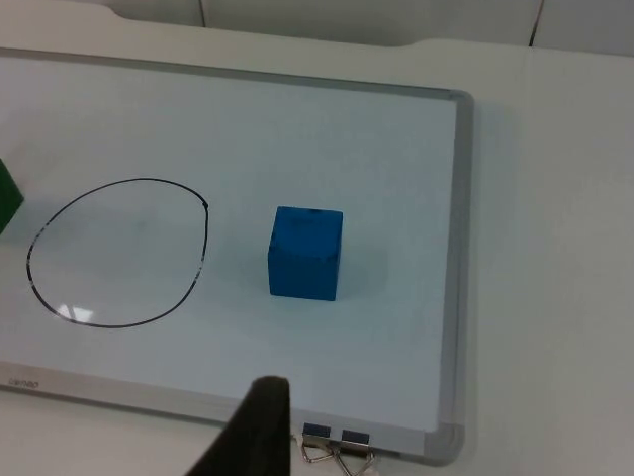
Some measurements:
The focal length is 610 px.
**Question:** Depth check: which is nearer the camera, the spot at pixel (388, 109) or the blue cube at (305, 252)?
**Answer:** The blue cube at (305, 252).

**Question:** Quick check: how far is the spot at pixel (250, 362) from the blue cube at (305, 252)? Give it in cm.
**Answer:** That's roughly 8.8 centimetres.

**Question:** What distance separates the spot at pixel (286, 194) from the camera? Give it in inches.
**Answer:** 21.6 inches from the camera.

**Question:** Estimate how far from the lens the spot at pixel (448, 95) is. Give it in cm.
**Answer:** I'd estimate 64.4 centimetres.

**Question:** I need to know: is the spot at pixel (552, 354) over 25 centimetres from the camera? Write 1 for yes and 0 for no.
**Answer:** 1

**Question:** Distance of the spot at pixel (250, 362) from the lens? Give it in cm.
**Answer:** I'd say 43.5 centimetres.

